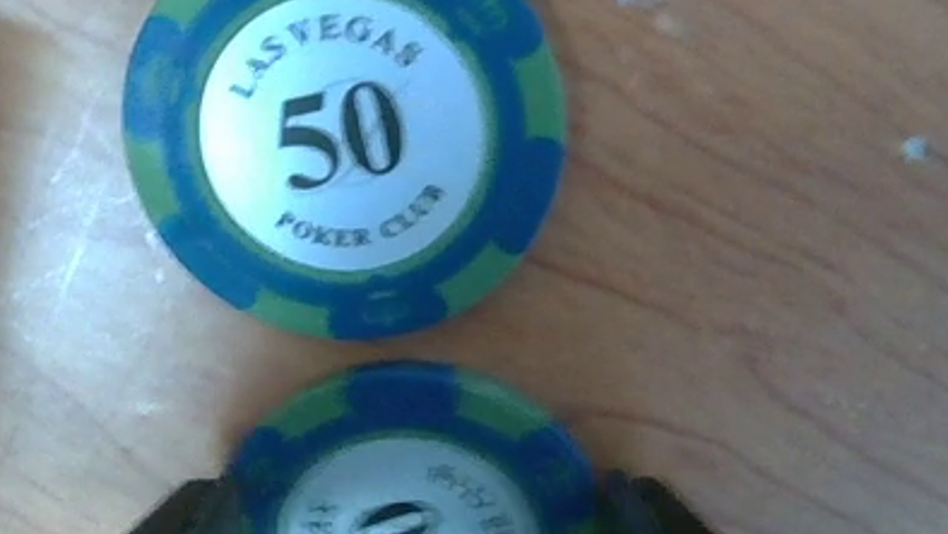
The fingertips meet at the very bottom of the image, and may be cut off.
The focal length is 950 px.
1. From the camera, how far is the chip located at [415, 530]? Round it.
~10 centimeters
